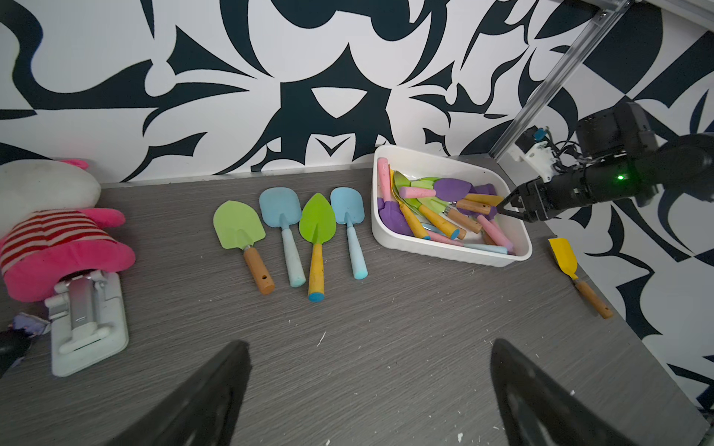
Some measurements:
Operator: how far forward along the gripper's pointing direction is the white stand at column 88, row 321 relative to the finger tips
Use cm.
Robot: around 15.7 centimetres
Operator: lateral delta fingertips to the white stand at column 88, row 321
Use cm.
Robot: 34.1 centimetres left
Operator: Align with the light green shovel at column 238, row 228: left or right?
Robot: left
Operator: If the gripper moves 60 centimetres in the direction it points, is it still short of the light green shovel at column 238, row 228, or not?
Robot: no
